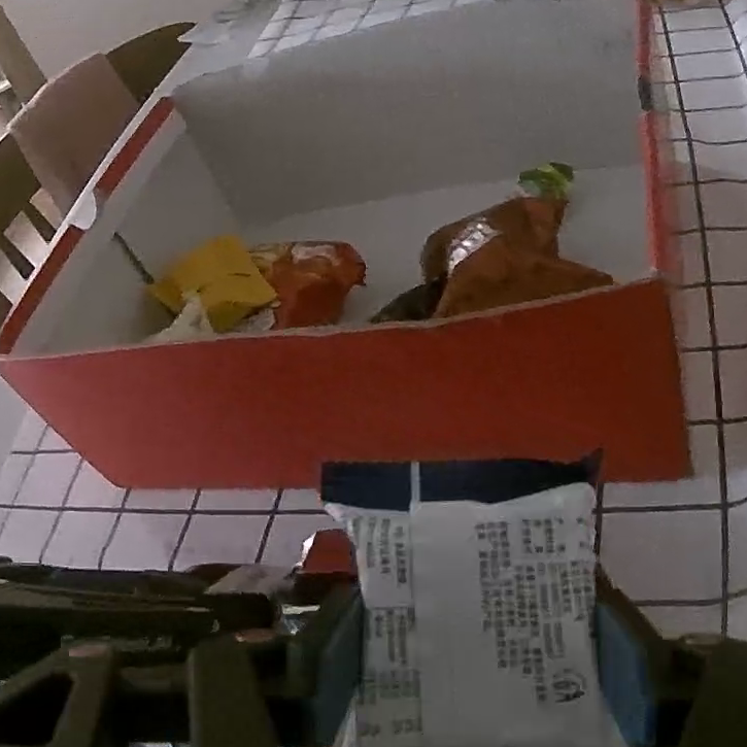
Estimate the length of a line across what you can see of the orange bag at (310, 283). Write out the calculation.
True size ≈ 4.7 cm
Opposite edges: (271, 287), (364, 279)
Apparent size = sqrt((364 - 271)^2 + (287 - 279)^2) = 93 px
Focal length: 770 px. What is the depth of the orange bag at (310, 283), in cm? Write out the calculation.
Depth = focal length * true size / apparent size = 770 * 4.7 / 93 = 38.9 cm
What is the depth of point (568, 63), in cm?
35.5
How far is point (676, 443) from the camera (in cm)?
26.3
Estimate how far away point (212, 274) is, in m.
0.363
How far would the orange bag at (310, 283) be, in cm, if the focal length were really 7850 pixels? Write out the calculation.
Depth = focal length * true size / apparent size = 7850 * 4.7 / 93 = 396.7 cm
